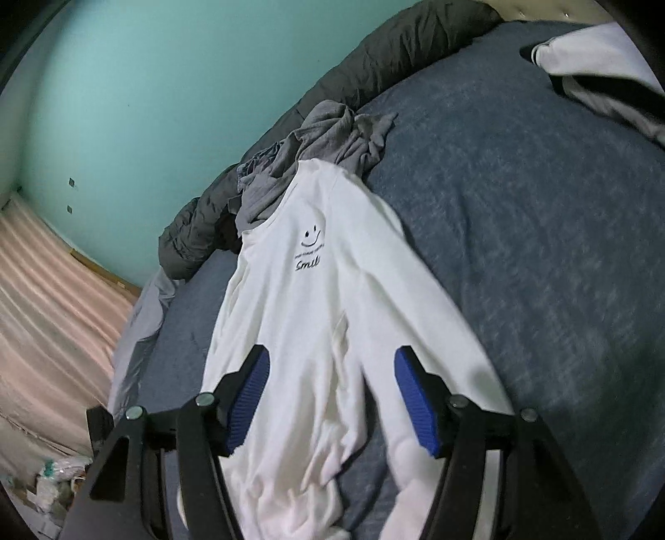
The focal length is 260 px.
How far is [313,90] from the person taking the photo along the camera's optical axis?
2.271 feet

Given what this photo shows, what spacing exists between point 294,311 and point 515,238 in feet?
0.85

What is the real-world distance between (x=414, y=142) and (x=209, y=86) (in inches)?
42.47

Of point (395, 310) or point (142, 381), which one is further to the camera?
point (142, 381)

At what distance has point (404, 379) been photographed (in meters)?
0.10

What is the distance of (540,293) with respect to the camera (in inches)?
5.35

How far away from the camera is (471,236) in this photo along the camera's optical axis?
205mm

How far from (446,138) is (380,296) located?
0.892ft

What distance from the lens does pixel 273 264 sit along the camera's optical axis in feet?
1.35

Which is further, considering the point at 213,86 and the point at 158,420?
the point at 213,86

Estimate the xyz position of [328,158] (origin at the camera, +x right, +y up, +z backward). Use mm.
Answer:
(-9, 255, -474)

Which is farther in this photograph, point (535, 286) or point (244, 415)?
point (535, 286)

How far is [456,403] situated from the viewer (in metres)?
0.07

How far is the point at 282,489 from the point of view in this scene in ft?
0.52

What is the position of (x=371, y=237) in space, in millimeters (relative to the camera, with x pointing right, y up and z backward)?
(42, 50, -270)

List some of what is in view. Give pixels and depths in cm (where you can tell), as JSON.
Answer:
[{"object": "white-and-black garment", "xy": [589, 62]}, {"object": "shirt", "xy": [315, 299], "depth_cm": 30.3}, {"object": "rolled dark duvet", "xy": [395, 45]}]

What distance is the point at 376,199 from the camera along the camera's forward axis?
32.1cm

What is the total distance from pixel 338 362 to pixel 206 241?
3.045 feet
